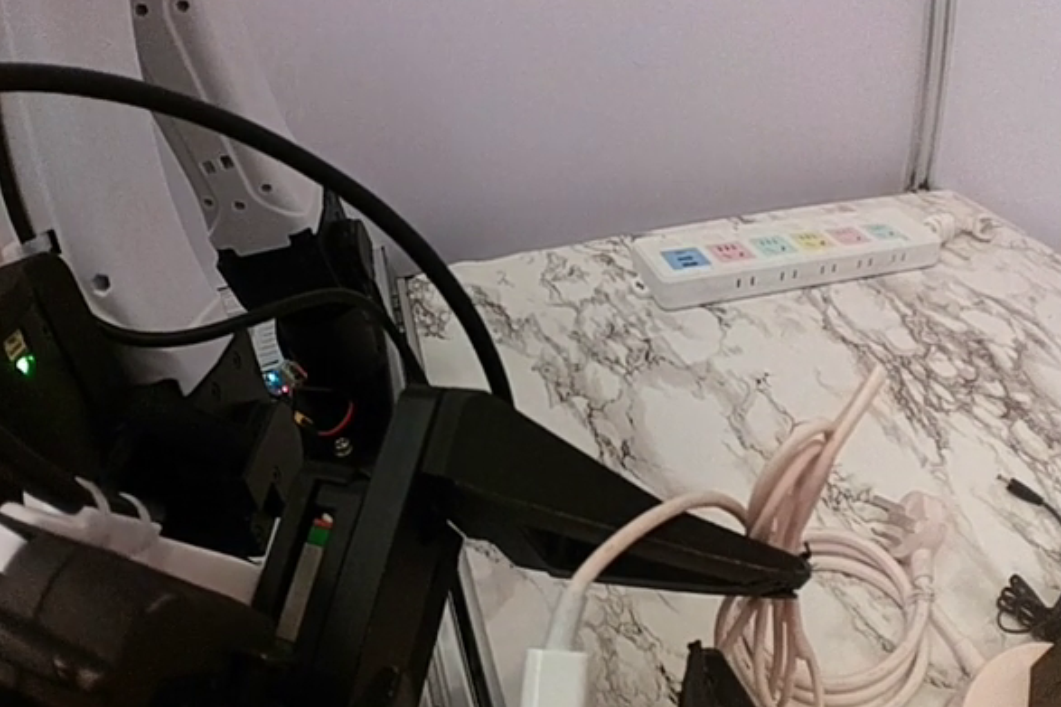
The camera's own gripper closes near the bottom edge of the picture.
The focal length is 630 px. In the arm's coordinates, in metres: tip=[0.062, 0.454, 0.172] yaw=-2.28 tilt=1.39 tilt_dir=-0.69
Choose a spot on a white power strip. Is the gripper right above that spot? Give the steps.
White power strip: pixel (709, 263)
Spot straight below the gripper: (531, 696)
Offset right in the picture ≈ 0.139 m
Offset up in the picture ≈ 0.394 m
Picture right, in the arm's axes = (cos(yaw), sin(yaw)) = (cos(-2.28), sin(-2.28)) = (-0.651, -0.759)
Picture up, in the arm's axes = (-sin(yaw), cos(yaw)) = (0.759, -0.651)
Move = offset right × picture right + offset up × picture up = 0.139 × (-0.651, -0.759) + 0.394 × (0.759, -0.651) = (0.209, -0.362) m
New position = tip + move = (0.062, 0.454) + (0.209, -0.362) = (0.271, 0.092) m
Distance to move = √(0.209² + (-0.362)²) = 0.418 m
Lined up (within 0.02 m)? 0.418 ≥ 0.02, so no
